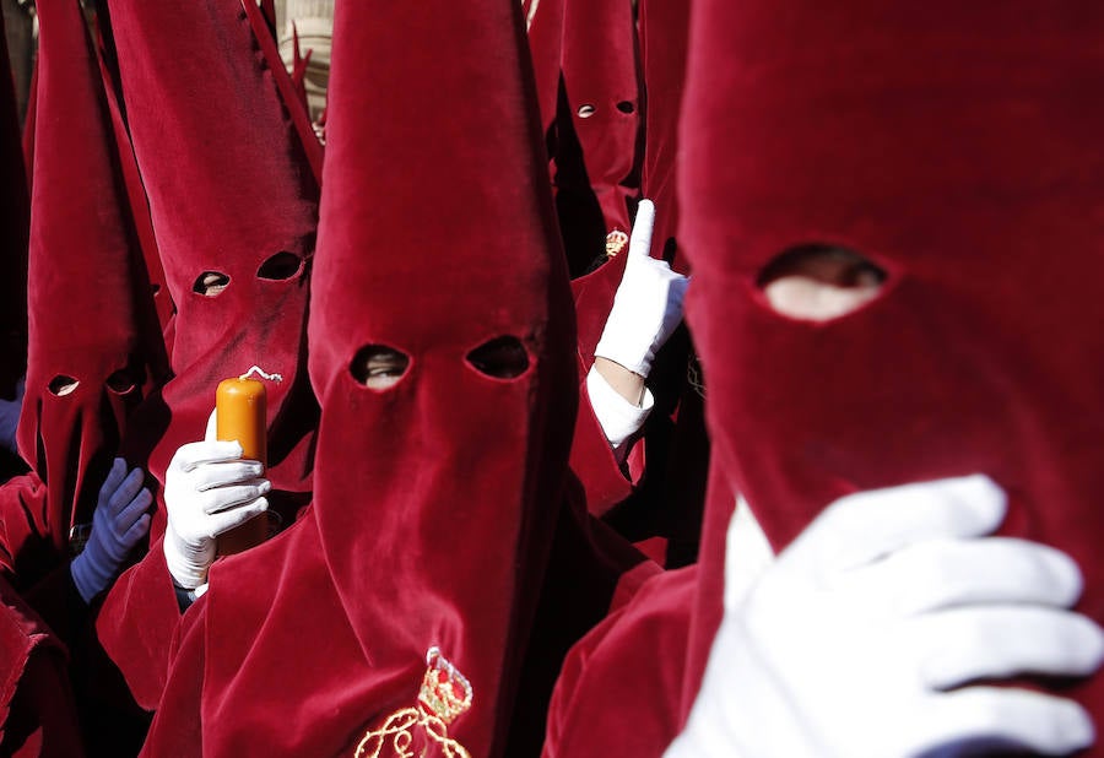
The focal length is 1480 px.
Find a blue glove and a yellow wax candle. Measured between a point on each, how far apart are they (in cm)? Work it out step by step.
Blue glove: pixel (112, 530), depth: about 151.5 cm
Yellow wax candle: pixel (253, 443), depth: about 131.4 cm
Offset in the image plane: about 21.0 cm
Depth offset = 151.5 - 131.4 = 20.1 cm
Distance = sqrt(offset in the image plane^2 + depth offset^2) = sqrt(21.0^2 + 20.1^2) = 29.1 cm
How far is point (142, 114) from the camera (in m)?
1.594
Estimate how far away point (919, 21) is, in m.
0.823
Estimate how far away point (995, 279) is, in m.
0.823
